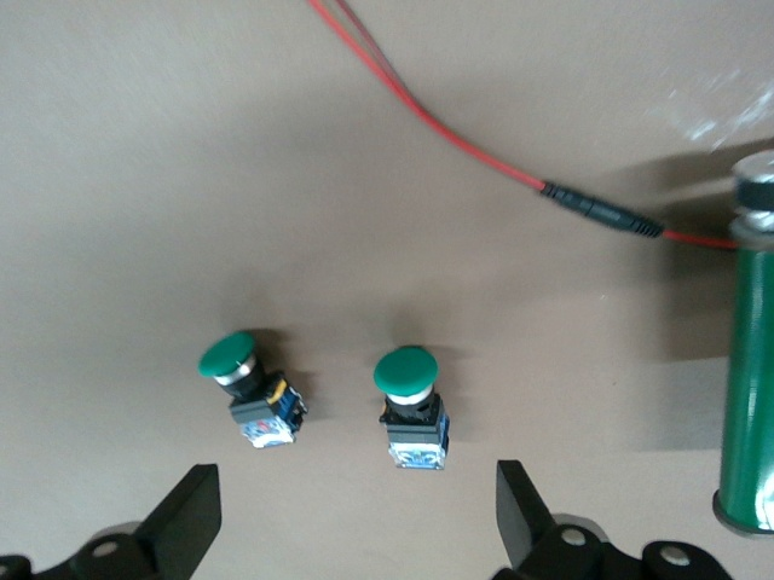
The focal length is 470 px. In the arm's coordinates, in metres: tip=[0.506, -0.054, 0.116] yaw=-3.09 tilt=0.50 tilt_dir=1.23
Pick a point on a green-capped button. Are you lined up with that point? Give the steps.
Green-capped button: pixel (404, 371)
Where the gripper would land: (416, 288)
Offset right in the picture ≈ -0.003 m
Offset up in the picture ≈ -0.042 m
Picture right, in the arm's axes = (cos(yaw), sin(yaw)) = (cos(-3.09), sin(-3.09)) = (-0.999, -0.052)
Picture up, in the arm's axes = (-sin(yaw), cos(yaw)) = (0.052, -0.999)
Move = offset right × picture right + offset up × picture up = -0.003 × (-0.999, -0.052) + (-0.042) × (0.052, -0.999) = (0.001, 0.042) m
Goal = tip + move = (0.506, -0.054) + (0.001, 0.042) = (0.507, -0.012) m
Length of the move = √(0.001² + 0.042²) = 0.042 m
Lined up (within 0.02 m)? 0.042 ≥ 0.02, so no
